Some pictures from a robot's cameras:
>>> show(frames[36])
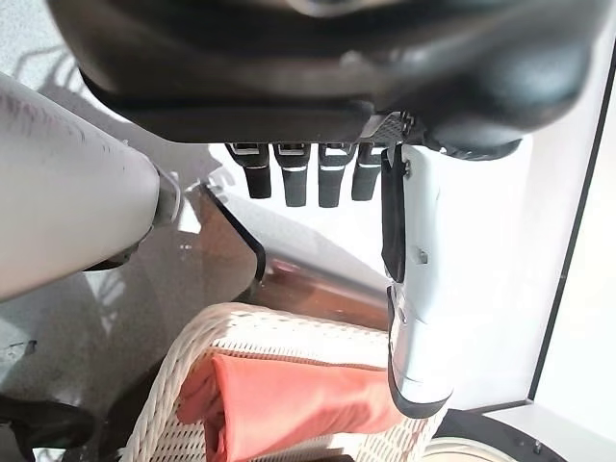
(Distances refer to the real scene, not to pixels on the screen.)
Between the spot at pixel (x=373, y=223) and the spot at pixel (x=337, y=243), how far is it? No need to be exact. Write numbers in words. One hundred thirty-seven millimetres.
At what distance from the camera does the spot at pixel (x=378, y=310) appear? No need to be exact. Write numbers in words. Three hundred sixty-three millimetres.
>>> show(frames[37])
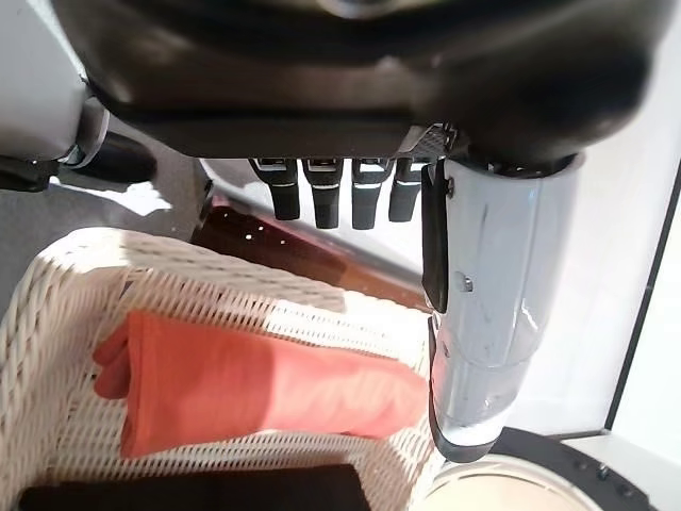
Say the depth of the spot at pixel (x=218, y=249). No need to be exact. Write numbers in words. Two hundred thirty-one millimetres.
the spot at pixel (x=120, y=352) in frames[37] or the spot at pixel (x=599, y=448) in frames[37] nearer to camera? The spot at pixel (x=120, y=352) in frames[37].
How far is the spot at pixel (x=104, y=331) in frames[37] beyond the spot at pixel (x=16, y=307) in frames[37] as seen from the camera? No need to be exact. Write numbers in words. Sixty-eight millimetres.
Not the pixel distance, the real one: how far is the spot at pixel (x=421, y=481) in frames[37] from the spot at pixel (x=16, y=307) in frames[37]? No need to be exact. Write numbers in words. Three hundred twenty-three millimetres.
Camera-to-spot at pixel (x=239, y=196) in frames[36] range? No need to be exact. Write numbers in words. Six hundred eighteen millimetres.
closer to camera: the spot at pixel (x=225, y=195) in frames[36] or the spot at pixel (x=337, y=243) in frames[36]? The spot at pixel (x=225, y=195) in frames[36].
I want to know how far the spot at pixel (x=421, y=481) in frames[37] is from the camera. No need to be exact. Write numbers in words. Three hundred eleven millimetres.
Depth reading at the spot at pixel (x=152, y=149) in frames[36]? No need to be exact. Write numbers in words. Five hundred sixteen millimetres.
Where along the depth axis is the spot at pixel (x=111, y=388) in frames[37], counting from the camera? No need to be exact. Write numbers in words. Two hundred five millimetres.
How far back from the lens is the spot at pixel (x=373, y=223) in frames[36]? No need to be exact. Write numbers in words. Eight hundred sixty-five millimetres.
